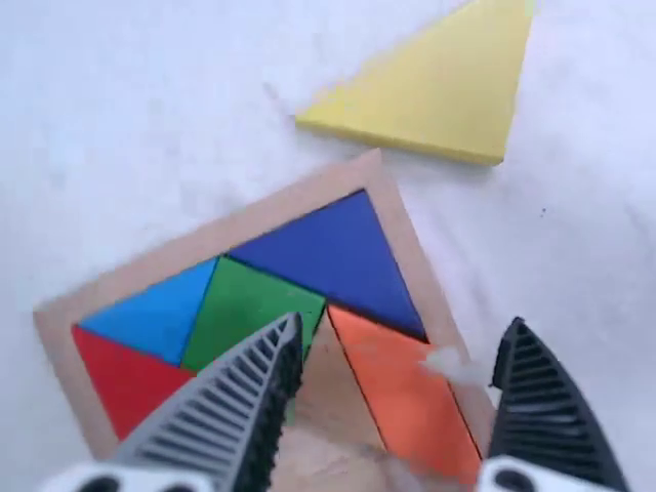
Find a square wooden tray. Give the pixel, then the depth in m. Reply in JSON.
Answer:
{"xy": [206, 241], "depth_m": 0.151}

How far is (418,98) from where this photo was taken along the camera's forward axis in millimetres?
152

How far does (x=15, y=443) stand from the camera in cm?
15.2

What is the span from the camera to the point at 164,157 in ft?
0.507

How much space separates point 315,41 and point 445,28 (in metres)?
0.044

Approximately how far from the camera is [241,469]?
8.0 centimetres

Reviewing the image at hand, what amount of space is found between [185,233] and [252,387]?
0.241ft

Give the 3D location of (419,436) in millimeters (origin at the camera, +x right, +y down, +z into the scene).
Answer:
(29, 59, 146)

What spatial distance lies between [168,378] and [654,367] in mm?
158

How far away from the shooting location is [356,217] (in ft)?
0.481

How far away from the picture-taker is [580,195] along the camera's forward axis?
155 mm

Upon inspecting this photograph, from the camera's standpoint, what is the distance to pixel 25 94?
15.4 cm

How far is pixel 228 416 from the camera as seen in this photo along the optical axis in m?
0.089

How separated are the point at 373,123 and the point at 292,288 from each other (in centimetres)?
6.0

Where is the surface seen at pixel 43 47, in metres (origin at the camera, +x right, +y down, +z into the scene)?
(-0.095, -0.067, 0.155)
